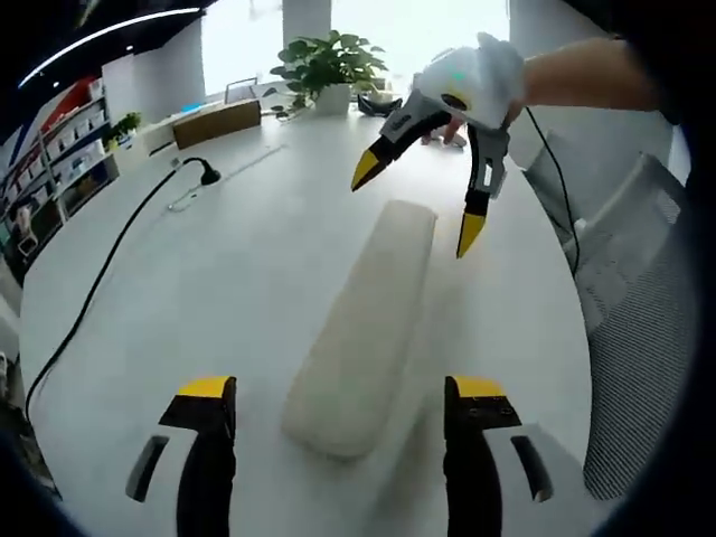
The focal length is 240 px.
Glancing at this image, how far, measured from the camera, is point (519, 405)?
0.125 meters

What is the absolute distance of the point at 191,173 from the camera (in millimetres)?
379

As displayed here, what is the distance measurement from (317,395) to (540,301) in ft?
0.792

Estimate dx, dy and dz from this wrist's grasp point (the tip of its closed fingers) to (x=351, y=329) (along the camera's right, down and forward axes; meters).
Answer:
(0.004, -0.008, 0.044)

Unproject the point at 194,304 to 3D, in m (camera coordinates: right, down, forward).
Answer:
(-0.139, 0.030, 0.178)

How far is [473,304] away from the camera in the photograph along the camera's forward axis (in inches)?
7.53

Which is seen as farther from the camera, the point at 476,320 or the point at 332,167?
the point at 332,167

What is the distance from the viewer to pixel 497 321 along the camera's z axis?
0.588 ft

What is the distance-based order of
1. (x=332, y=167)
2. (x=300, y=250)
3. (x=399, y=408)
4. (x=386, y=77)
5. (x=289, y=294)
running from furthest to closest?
1. (x=386, y=77)
2. (x=332, y=167)
3. (x=300, y=250)
4. (x=289, y=294)
5. (x=399, y=408)

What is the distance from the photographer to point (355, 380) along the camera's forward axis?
0.142 m

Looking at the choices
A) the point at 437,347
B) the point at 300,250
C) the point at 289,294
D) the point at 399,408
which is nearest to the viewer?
the point at 399,408

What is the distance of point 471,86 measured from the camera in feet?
0.353

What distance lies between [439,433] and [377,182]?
1.057 feet

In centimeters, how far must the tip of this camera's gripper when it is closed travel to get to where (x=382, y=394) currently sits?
3.9

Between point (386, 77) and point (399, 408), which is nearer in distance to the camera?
point (399, 408)

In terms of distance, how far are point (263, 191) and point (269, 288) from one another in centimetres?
17.9

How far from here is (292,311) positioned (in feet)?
0.596

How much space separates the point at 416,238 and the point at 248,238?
178mm

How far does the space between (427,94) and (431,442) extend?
256 mm

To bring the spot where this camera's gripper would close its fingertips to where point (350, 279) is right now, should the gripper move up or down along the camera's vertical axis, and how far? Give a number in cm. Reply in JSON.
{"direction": "up", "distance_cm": 4.3}

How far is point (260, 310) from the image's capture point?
0.181 m

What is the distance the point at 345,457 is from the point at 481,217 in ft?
0.713

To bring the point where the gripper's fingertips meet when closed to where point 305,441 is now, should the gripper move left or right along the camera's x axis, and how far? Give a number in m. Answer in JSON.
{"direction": "left", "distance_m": 0.024}

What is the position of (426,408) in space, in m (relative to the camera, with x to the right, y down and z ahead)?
(0.052, 0.092, 0.132)

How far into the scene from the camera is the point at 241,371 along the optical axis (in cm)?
14.4

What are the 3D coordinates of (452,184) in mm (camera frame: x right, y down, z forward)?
(176, -148, 357)

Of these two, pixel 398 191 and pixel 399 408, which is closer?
pixel 399 408
